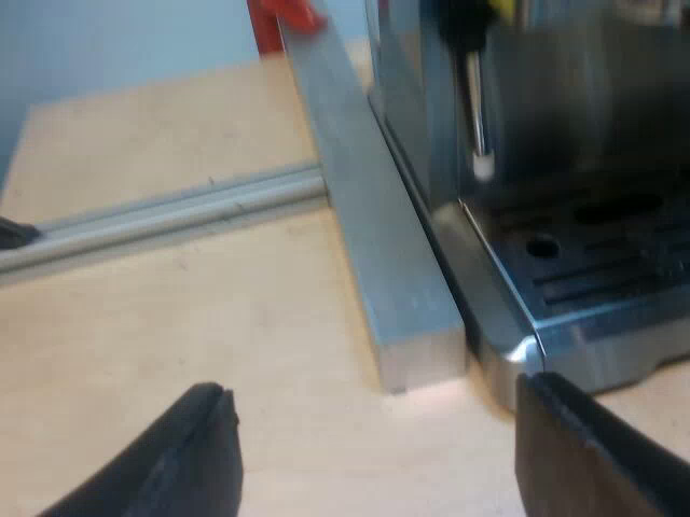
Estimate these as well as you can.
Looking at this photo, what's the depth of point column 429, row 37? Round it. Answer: 14in
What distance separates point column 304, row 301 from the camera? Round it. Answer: 18in
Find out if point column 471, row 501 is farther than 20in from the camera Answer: no
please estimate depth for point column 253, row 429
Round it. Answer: 15in
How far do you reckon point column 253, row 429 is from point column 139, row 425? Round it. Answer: 3in
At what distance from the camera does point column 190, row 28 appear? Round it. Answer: 30in
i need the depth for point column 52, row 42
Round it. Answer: 30in
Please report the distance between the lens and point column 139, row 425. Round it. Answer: 16in
